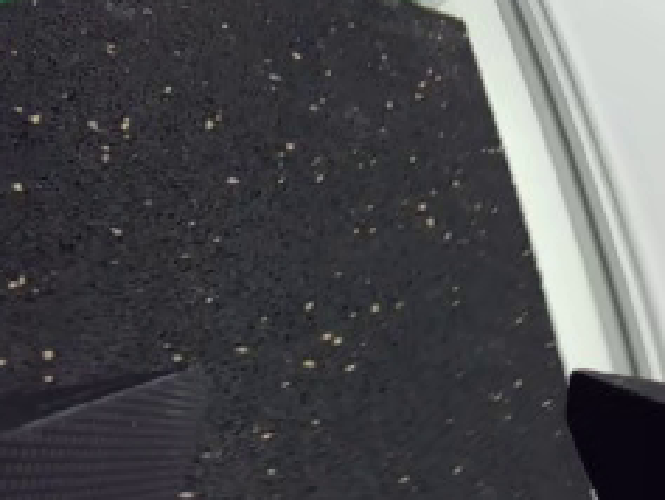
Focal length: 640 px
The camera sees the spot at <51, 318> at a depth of 27.1 centimetres.
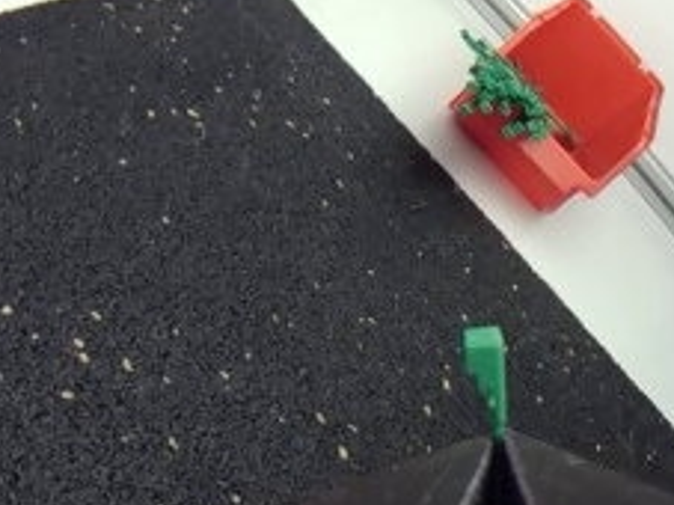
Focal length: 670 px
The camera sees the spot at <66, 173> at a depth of 31.2 centimetres.
